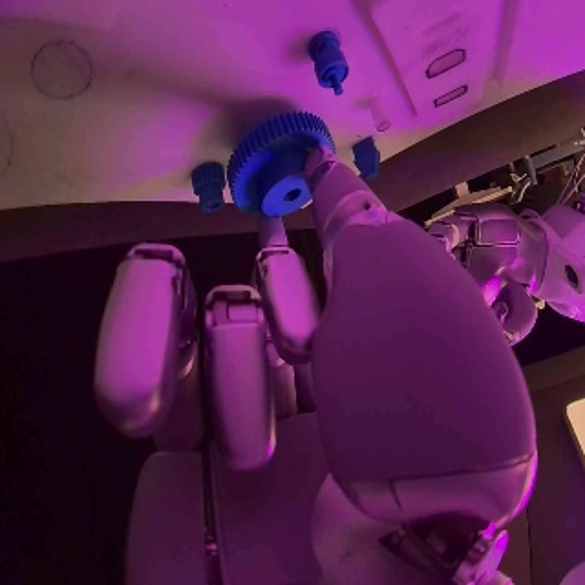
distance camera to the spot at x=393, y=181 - 31.1 cm
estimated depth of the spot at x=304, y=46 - 8.0 cm
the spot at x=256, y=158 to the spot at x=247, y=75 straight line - 3.2 cm
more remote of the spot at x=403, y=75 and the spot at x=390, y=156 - the spot at x=390, y=156
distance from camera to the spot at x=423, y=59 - 8.4 cm
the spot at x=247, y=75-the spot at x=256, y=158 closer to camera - the spot at x=247, y=75
